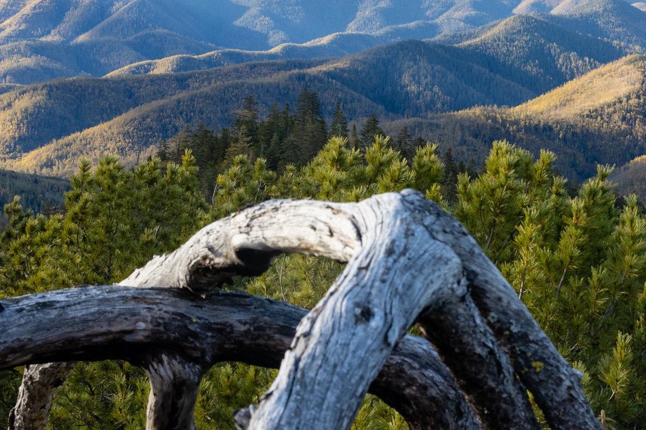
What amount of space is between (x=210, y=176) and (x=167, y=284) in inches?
1540

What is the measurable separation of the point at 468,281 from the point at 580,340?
590cm

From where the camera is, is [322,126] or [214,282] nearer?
[214,282]

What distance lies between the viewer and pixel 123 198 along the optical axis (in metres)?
14.4

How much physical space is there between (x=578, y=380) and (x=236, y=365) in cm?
747

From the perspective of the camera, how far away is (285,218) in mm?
2859

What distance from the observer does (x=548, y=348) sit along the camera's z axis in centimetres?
284

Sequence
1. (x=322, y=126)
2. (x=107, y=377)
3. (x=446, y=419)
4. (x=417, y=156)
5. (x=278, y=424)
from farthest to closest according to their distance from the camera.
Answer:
(x=322, y=126)
(x=107, y=377)
(x=417, y=156)
(x=446, y=419)
(x=278, y=424)

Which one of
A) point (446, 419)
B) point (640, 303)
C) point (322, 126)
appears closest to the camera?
point (446, 419)

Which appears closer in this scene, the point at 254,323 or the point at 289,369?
the point at 289,369

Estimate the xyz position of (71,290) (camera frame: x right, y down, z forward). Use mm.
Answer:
(-1190, 351, 3268)

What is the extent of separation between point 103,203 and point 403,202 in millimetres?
12443

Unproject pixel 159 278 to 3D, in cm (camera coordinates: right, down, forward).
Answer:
(-86, 33, 357)

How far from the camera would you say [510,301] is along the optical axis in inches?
112

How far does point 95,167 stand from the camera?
1463 centimetres

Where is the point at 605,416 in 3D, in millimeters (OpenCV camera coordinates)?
(2974, 2132, 6490)

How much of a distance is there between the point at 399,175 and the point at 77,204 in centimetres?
751

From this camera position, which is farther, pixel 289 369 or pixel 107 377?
pixel 107 377

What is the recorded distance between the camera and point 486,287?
279cm

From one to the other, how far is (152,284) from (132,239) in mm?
11472

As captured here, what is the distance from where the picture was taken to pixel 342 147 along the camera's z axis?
35.7 feet

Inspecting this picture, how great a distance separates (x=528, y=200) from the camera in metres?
8.15

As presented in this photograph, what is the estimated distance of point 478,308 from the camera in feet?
9.38
